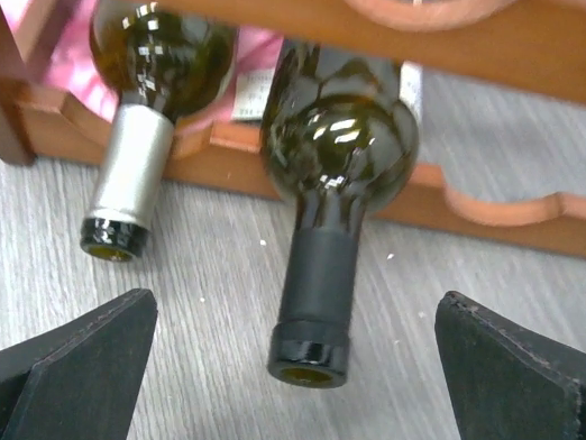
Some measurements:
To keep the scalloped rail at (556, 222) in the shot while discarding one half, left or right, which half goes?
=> Left
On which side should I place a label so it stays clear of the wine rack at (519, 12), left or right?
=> Left
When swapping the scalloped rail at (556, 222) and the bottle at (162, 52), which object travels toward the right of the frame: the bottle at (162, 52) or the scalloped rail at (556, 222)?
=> The bottle
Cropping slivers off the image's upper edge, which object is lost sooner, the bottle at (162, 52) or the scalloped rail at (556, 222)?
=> The bottle
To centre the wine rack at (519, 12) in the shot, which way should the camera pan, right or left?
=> Right
